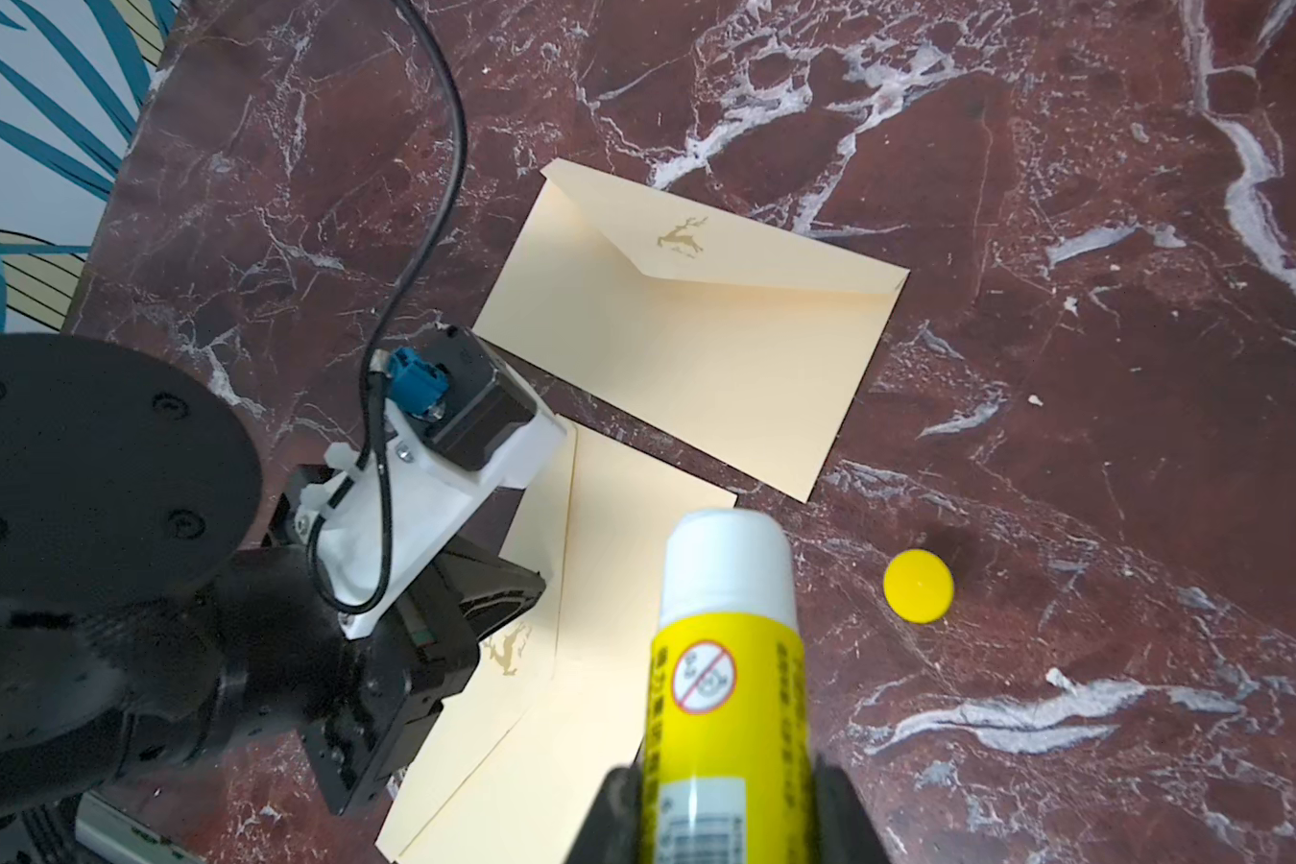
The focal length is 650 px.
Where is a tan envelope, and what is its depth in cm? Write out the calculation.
Position in the image: (694, 313)
Endpoints: (639, 417), (729, 214)
Size in pixels = sqrt((729 - 639)^2 + (417 - 214)^2) = 222 px
True size ≈ 10.7 cm
Depth = focal length * true size / size in pixels = 650 * 10.7 / 222 = 31.3 cm
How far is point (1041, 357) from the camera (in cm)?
26.9
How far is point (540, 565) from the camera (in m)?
0.329
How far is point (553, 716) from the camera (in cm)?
30.9
